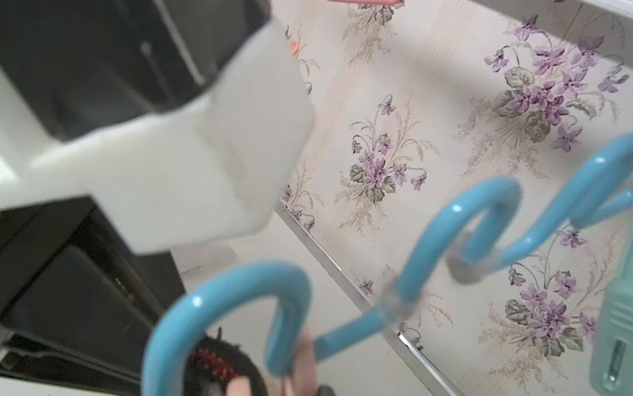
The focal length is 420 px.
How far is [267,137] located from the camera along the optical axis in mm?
64

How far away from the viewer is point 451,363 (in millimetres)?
550

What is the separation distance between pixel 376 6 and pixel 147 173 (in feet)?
1.75

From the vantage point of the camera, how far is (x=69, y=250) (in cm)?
10.2

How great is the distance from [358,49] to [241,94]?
1.742 ft

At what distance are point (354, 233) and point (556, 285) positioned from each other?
24.2 centimetres

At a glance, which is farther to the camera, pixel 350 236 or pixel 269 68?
pixel 350 236

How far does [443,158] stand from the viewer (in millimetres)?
523

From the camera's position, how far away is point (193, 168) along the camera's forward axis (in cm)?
5.7

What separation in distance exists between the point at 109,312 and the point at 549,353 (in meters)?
0.49

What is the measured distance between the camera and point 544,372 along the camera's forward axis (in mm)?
487

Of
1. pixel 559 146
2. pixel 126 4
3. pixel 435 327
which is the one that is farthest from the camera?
pixel 435 327

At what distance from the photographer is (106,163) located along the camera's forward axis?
0.190ft

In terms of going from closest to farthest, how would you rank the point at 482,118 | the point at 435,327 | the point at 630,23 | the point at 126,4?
the point at 126,4
the point at 630,23
the point at 482,118
the point at 435,327

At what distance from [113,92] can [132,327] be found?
0.08m

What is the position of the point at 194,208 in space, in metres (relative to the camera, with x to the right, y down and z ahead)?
(-0.019, 0.001, 0.061)

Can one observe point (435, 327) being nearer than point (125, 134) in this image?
No

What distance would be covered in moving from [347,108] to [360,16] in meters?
0.11

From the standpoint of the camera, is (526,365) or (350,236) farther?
(350,236)

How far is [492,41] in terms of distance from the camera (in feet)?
1.50

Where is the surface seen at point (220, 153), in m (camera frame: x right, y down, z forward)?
(-0.013, -0.006, 0.056)

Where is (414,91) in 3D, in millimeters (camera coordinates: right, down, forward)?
(115, -122, 520)

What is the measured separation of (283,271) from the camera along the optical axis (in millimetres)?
87
